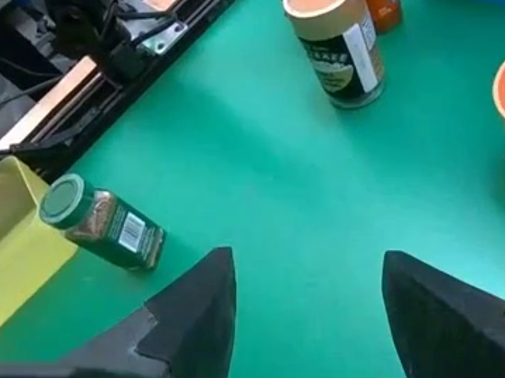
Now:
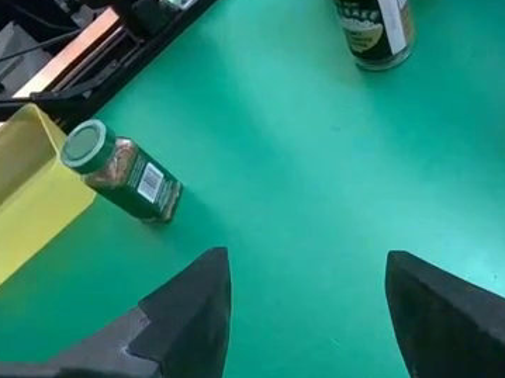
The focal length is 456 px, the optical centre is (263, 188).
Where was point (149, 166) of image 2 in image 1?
[130, 216]
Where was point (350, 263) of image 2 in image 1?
[335, 305]
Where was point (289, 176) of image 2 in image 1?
[270, 218]
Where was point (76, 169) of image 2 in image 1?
[55, 225]
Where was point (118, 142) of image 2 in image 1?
[97, 195]
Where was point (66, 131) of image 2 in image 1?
[47, 181]
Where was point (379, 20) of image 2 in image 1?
[349, 62]
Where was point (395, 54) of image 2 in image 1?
[368, 92]
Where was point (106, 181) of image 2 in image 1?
[85, 235]
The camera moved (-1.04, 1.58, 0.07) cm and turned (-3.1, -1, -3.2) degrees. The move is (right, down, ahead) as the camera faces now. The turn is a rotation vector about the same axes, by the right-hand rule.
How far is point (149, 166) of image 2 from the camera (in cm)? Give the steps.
Same point in image 1: (130, 216)
Lens distortion: small
With the camera's turn undone = (130, 216) rotated by (3.1, 1, 3.2) degrees = (138, 184)
Parallax in y = 184 − 166 = 18 px
Pixels from centre = 184 − 188 = -4 px
Depth = (focal length × move down − pixels from centre × move ahead) ÷ parallax = (456 × 1.58 − (-4) × 0.07) ÷ 18 = (720.48 − (-0.28)) ÷ 18 = 720.76 ÷ 18 = 40.0 cm
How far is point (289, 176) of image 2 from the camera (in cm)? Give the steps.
Same point in image 1: (270, 218)
Lens distortion: small
With the camera's turn undone = (270, 218) rotated by (3.1, 1, 3.2) degrees = (277, 194)
Parallax in y = 194 − 176 = 18 px
Pixels from centre = 194 − 188 = 6 px
Depth = (focal length × move down − pixels from centre × move ahead) ÷ parallax = (456 × 1.58 − 6 × 0.07) ÷ 18 = (720.48 − 0.42) ÷ 18 = 720.06 ÷ 18 = 40.0 cm
